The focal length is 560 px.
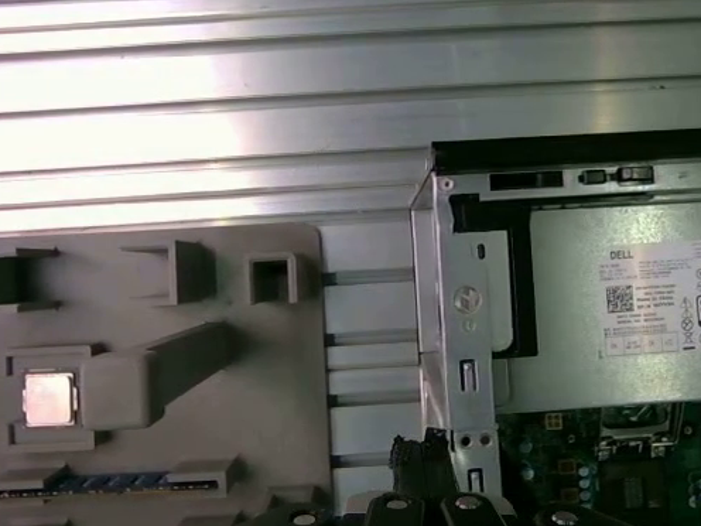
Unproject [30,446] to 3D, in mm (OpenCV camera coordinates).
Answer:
(-200, 115, 366)

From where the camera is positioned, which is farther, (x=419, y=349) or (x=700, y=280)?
(x=419, y=349)

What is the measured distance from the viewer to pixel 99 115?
0.383 m

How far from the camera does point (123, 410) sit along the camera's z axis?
23.0 cm

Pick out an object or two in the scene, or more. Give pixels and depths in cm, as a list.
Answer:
- cpu (51,396): 36.3 cm

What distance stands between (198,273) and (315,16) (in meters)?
0.188

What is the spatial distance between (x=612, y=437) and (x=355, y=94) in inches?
10.88

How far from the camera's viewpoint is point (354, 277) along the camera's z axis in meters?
0.374

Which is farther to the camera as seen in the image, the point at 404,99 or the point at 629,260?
the point at 404,99

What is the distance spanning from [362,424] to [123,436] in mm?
155

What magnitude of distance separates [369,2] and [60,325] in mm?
296

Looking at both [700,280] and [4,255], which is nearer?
[700,280]

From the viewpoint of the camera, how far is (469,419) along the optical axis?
0.643ft

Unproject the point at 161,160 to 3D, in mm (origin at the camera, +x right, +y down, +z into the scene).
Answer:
(-125, -69, 380)

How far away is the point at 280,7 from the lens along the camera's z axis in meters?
0.375

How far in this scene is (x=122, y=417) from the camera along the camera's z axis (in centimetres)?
23.0

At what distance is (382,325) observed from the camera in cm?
37.0

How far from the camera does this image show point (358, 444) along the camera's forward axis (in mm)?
371
